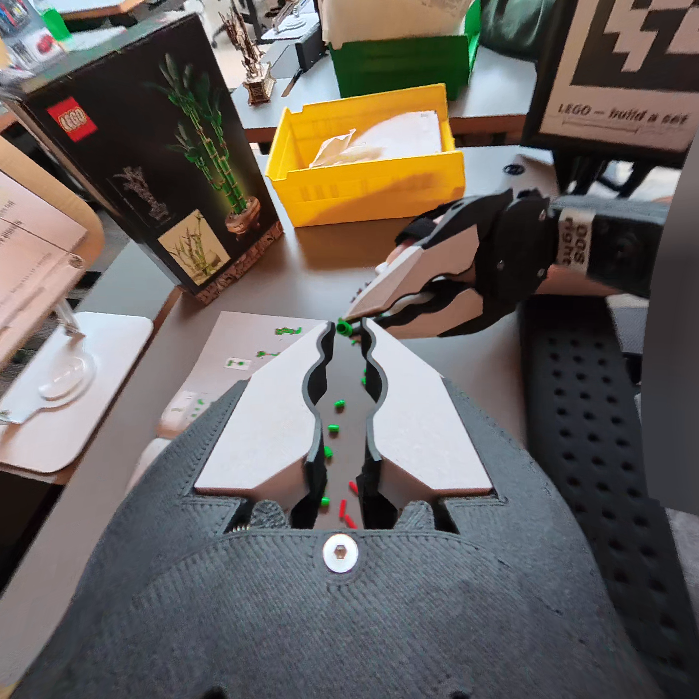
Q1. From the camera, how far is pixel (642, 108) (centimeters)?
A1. 41.2

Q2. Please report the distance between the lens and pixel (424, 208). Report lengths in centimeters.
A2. 47.8

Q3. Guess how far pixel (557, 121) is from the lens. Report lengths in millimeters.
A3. 477

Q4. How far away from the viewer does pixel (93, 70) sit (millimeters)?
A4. 255

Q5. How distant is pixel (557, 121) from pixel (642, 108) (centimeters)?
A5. 10.3

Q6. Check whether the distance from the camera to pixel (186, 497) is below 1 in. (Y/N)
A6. N

